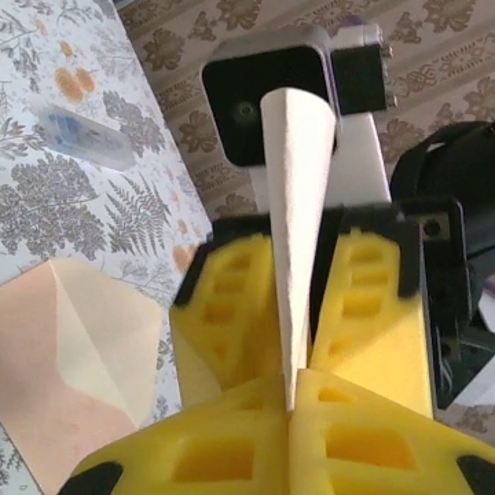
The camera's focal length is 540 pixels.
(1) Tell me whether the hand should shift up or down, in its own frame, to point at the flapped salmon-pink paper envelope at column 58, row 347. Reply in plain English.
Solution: In the gripper's own frame, pointing straight at the flapped salmon-pink paper envelope at column 58, row 347 requires the gripper to move down.
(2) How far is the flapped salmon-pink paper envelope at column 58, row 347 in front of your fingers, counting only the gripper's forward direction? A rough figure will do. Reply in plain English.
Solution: Depth-wise, along the approach, the flapped salmon-pink paper envelope at column 58, row 347 lies in front of the fingers by 10 in.
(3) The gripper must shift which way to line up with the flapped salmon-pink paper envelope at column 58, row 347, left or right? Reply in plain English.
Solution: The lateral correction needed for the flapped salmon-pink paper envelope at column 58, row 347 is to the left.
